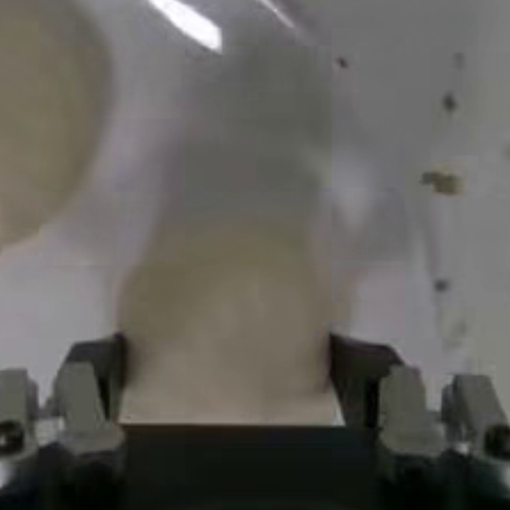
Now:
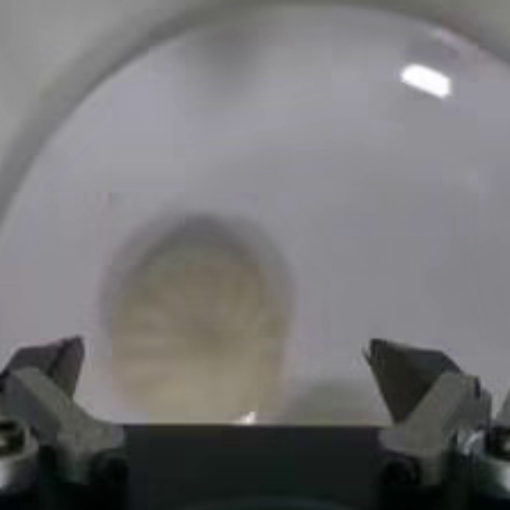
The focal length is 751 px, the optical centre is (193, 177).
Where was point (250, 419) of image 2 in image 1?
out of view
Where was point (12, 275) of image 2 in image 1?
out of view
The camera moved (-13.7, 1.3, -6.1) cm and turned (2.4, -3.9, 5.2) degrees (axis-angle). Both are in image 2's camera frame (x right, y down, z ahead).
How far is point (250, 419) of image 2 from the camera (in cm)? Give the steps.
In image 1: out of view, so can't triangulate
Depth ≈ 33.6 cm
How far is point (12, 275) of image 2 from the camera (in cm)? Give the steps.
In image 1: out of view, so can't triangulate
Depth ≈ 32.0 cm
